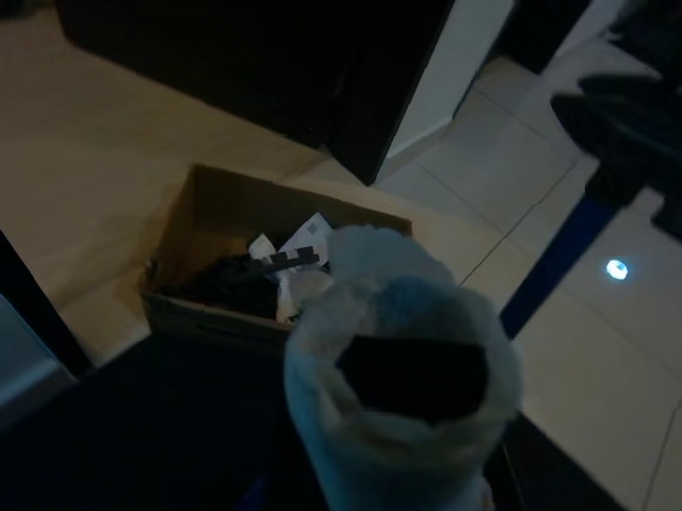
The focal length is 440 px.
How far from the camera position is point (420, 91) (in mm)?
893

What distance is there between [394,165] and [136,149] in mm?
603

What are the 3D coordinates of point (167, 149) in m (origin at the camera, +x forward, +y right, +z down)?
(0.986, -0.407, -0.237)

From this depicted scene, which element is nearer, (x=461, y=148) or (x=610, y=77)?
(x=610, y=77)

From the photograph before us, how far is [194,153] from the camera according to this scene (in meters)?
0.995

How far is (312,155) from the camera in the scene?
107.7 centimetres

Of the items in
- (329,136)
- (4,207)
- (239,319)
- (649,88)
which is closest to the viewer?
(649,88)

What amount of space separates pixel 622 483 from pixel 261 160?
0.999 m

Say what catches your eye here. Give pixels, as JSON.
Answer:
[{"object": "pale broom handle", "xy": [400, 373]}]

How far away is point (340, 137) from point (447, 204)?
0.311 meters

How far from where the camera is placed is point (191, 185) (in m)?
0.781

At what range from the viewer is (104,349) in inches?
27.29

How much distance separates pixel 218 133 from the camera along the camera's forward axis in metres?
1.051

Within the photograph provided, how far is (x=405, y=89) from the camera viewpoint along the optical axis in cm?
87.5

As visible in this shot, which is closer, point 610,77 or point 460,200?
point 610,77

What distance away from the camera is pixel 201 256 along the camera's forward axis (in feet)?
2.729

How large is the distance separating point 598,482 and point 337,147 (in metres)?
0.884

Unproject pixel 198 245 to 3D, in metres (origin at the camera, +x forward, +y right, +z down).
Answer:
(0.845, -0.287, -0.015)
